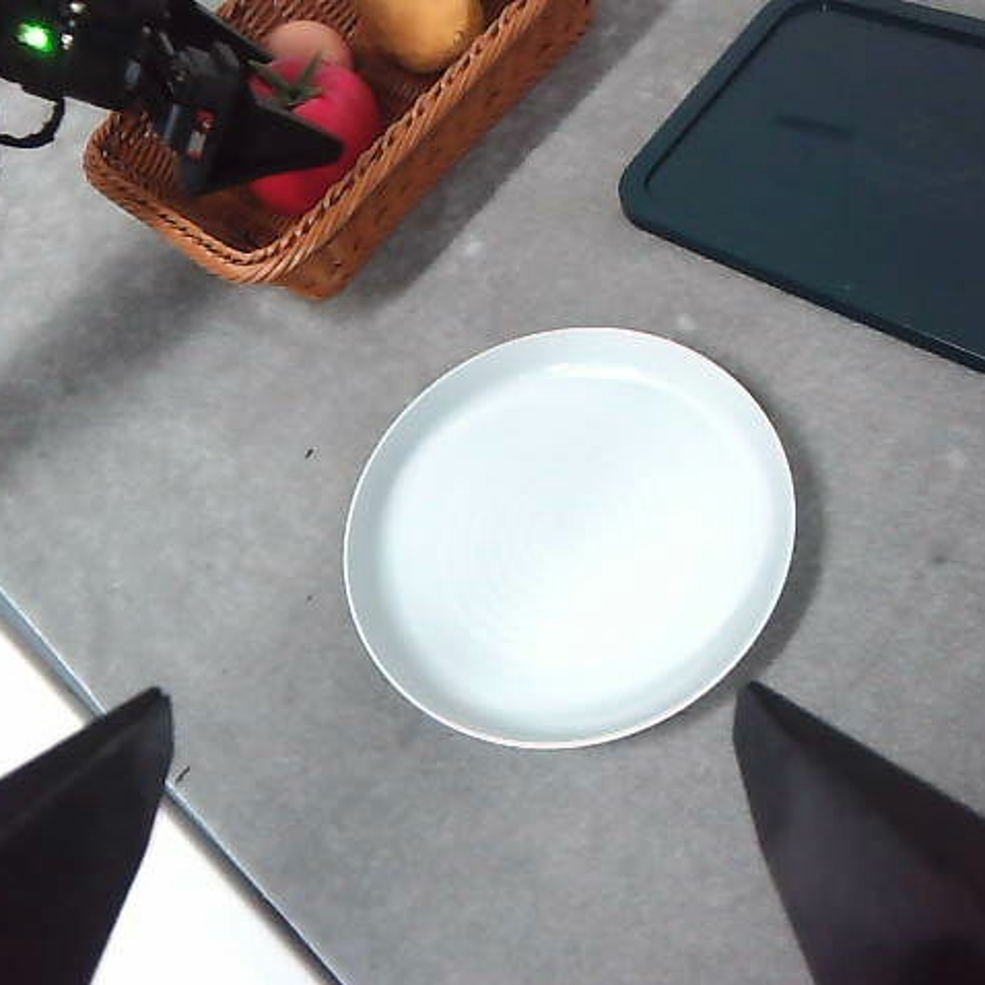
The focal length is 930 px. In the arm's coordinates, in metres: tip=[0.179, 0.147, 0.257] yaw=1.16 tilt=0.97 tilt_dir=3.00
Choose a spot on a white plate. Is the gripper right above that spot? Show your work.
White plate: at (571, 524)
Where the gripper would land: (705, 931)
Gap right in the picture ≈ -0.032 m
Gap up in the picture ≈ 0.154 m
Picture right, in the arm's axes = (cos(yaw), sin(yaw)) = (cos(1.16), sin(1.16)) = (0.399, 0.917)
Picture up, in the arm's axes = (-sin(yaw), cos(yaw)) = (-0.917, 0.399)
Move = gap right × picture right + gap up × picture up = -0.032 × (0.399, 0.917) + 0.154 × (-0.917, 0.399) = (-0.154, 0.032) m
New position = tip + move = (0.179, 0.147) + (-0.154, 0.032) = (0.025, 0.179) m
Distance to move = √((-0.154)² + 0.032²) = 0.157 m
Lined up (within 0.02 m)? 0.157 ≥ 0.02, so no
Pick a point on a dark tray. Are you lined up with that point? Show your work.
Dark tray: at (878, 155)
Where the gripper would land: (705, 931)
Gap right in the picture ≈ 0.121 m
Gap up in the picture ≈ 0.311 m
Picture right, in the arm's axes = (cos(yaw), sin(yaw)) = (cos(1.16), sin(1.16)) = (0.399, 0.917)
Picture up, in the arm's axes = (-sin(yaw), cos(yaw)) = (-0.917, 0.399)
Move = gap right × picture right + gap up × picture up = 0.121 × (0.399, 0.917) + 0.311 × (-0.917, 0.399) = (-0.237, 0.235) m
New position = tip + move = (0.179, 0.147) + (-0.237, 0.235) = (-0.058, 0.382) m
Distance to move = √((-0.237)² + 0.235²) = 0.334 m
Lined up (within 0.02 m)? 0.334 ≥ 0.02, so no
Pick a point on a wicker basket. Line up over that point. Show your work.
Wicker basket: at (444, 112)
Where the gripper would land: (705, 931)
Gap right in the picture ≈ -0.065 m
Gap up in the picture ≈ 0.350 m
Picture right, in the arm's axes = (cos(yaw), sin(yaw)) = (cos(1.16), sin(1.16)) = (0.399, 0.917)
Picture up, in the arm's axes = (-sin(yaw), cos(yaw)) = (-0.917, 0.399)
Move = gap right × picture right + gap up × picture up = -0.065 × (0.399, 0.917) + 0.350 × (-0.917, 0.399) = (-0.347, 0.080) m
New position = tip + move = (0.179, 0.147) + (-0.347, 0.080) = (-0.168, 0.227) m
Distance to move = √((-0.347)² + 0.080²) = 0.356 m
Lined up to begin with (within 0.02 m)? 0.356 ≥ 0.02, so no
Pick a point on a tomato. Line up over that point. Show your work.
Tomato: at (338, 104)
Where the gripper would land: (705, 931)
Gap right in the picture ≈ -0.121 m
Gap up in the picture ≈ 0.378 m
Picture right, in the arm's axes = (cos(yaw), sin(yaw)) = (cos(1.16), sin(1.16)) = (0.399, 0.917)
Picture up, in the arm's axes = (-sin(yaw), cos(yaw)) = (-0.917, 0.399)
Move = gap right × picture right + gap up × picture up = -0.121 × (0.399, 0.917) + 0.378 × (-0.917, 0.399) = (-0.395, 0.040) m
New position = tip + move = (0.179, 0.147) + (-0.395, 0.040) = (-0.216, 0.187) m
Distance to move = √((-0.395)² + 0.040²) = 0.397 m
Lined up to begin with (within 0.02 m)? 0.397 ≥ 0.02, so no
